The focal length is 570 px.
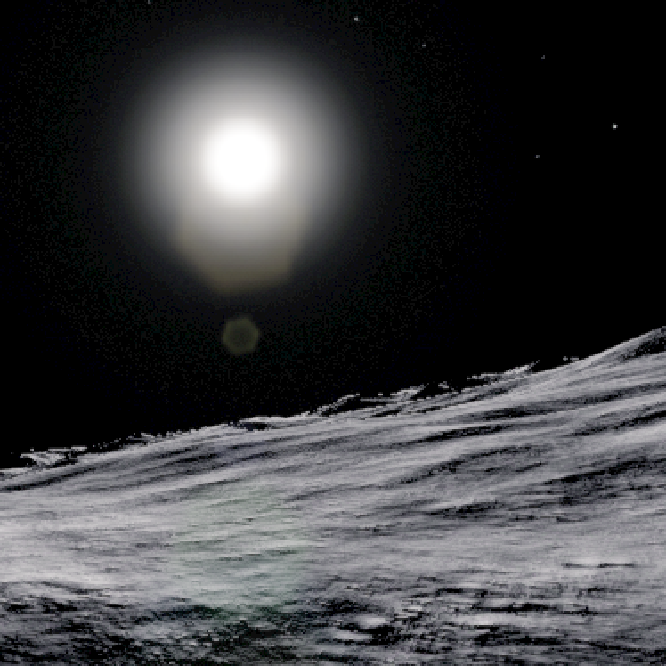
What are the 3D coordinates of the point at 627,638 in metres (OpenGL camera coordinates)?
(7.91, -8.54, -16.45)

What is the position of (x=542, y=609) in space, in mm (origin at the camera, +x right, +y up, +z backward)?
(6512, -9025, -18790)

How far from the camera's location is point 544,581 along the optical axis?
21285mm

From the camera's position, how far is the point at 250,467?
75725 millimetres

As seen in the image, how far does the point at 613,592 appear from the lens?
1965cm

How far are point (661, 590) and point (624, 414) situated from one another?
49.3m

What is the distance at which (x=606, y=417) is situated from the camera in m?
65.2

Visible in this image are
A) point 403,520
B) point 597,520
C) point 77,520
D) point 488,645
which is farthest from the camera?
point 77,520

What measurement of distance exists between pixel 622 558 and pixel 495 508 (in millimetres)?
11095

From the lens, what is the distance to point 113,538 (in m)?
35.5

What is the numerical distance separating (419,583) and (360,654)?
6054mm

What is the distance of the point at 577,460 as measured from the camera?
4374 cm

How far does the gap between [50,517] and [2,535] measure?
12.9 meters

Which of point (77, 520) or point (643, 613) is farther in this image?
point (77, 520)

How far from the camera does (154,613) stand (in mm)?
21058

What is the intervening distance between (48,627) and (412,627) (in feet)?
44.7

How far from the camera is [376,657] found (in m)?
16.6

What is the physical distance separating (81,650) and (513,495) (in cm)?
2708

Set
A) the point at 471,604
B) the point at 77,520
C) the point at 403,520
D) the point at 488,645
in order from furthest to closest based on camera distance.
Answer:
the point at 77,520
the point at 403,520
the point at 471,604
the point at 488,645

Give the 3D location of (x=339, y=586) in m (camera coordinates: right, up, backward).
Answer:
(0.15, -10.56, -22.79)

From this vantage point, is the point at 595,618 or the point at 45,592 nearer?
the point at 595,618

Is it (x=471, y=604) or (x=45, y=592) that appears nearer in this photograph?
(x=471, y=604)

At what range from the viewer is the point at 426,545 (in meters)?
27.4
